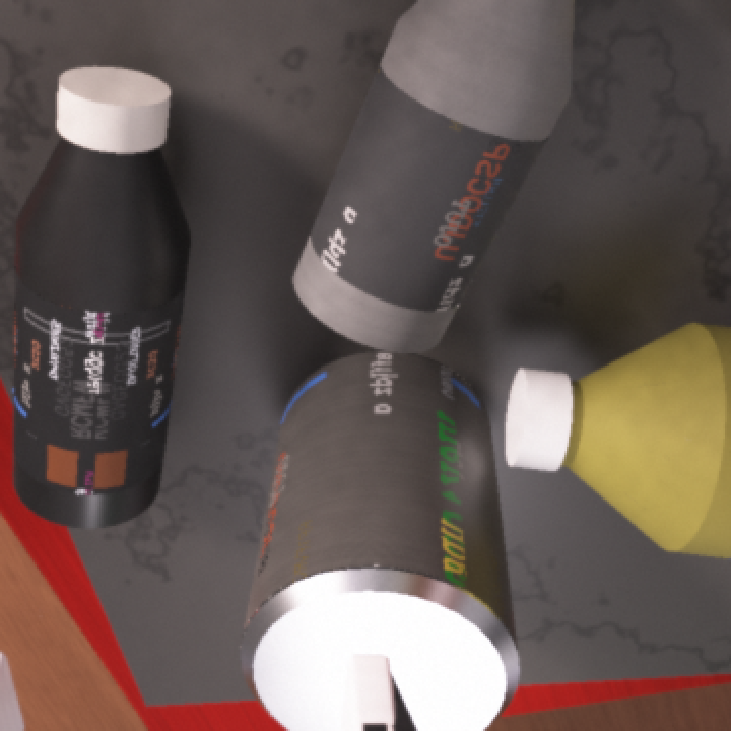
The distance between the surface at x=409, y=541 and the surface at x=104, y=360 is 10.2 cm.
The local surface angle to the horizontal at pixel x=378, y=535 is 90°.
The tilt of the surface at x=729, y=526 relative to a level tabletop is 8°.
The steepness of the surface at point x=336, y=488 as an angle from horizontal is 90°.
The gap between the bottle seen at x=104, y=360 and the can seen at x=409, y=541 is 3.7 cm.
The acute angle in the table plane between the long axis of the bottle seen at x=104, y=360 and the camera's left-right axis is 78°.
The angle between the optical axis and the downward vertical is 33°.
